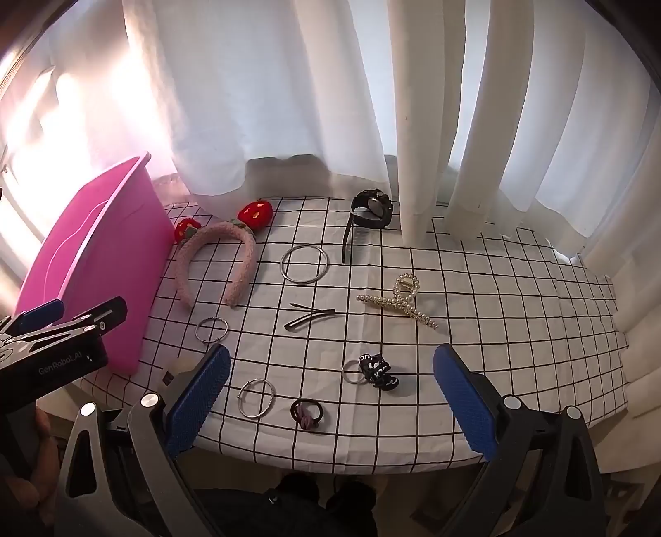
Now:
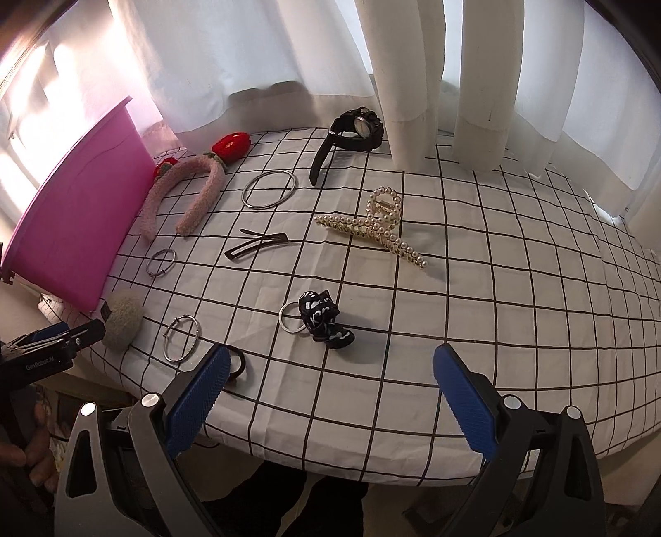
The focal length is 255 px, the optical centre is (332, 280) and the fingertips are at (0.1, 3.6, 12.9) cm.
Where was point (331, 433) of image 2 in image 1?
[392, 444]
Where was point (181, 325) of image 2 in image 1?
[253, 386]
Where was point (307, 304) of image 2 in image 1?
[369, 364]
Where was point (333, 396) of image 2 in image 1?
[389, 420]
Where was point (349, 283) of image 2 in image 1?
[387, 344]
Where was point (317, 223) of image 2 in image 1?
[356, 299]
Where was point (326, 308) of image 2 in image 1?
[384, 367]
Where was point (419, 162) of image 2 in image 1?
[422, 237]
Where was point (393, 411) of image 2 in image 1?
[427, 422]
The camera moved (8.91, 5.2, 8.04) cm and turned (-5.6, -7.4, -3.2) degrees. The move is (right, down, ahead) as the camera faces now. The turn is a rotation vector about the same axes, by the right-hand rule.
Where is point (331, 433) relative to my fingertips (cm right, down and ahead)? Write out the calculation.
In image 1: (392, 444)
Lens distortion: too large to triangulate
Depth by eye ≈ 16.4 cm
Right of the camera ≈ 0.0 cm
Down from the camera ≈ 11.4 cm
From the fingertips = (right, down, depth) - fingertips = (0.0, 11.4, 16.4) - (0.1, 3.6, 12.9) = (-0.1, 7.8, 3.5) cm
Between the fingers? no
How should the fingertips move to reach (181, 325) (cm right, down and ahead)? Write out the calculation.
In image 1: (253, 386)
Lens distortion: too large to triangulate
Depth by eye ≈ 22.5 cm
Right of the camera ≈ -15.5 cm
Down from the camera ≈ 4.6 cm
From the fingertips = (right, down, depth) - fingertips = (-15.5, 4.6, 22.5) - (0.1, 3.6, 12.9) = (-15.6, 1.0, 9.6) cm
Between the fingers? no
